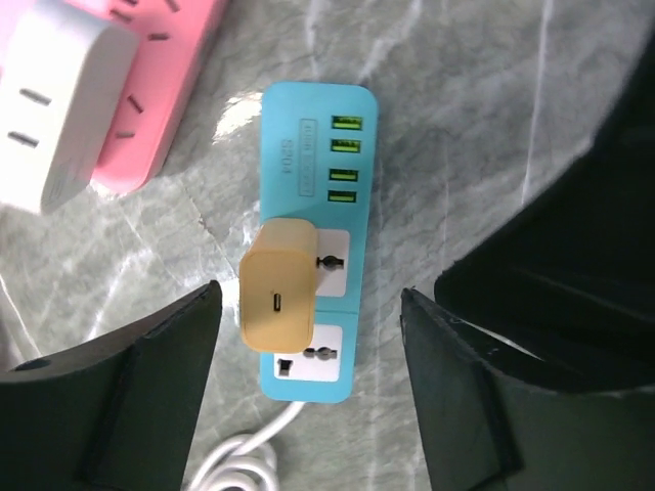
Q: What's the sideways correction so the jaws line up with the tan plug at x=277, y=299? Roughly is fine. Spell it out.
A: Left one centimetre
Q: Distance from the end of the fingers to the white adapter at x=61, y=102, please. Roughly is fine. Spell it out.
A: Ten centimetres
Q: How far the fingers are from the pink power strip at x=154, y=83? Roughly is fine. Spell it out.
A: Eleven centimetres
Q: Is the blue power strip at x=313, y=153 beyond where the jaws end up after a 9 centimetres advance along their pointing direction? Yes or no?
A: No
